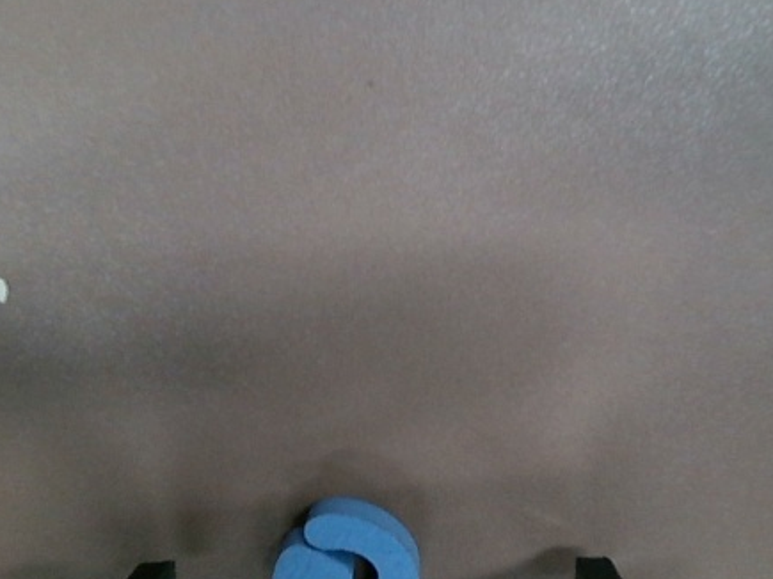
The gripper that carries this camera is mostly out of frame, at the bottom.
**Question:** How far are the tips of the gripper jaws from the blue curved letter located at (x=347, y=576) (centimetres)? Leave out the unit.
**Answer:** 1.9

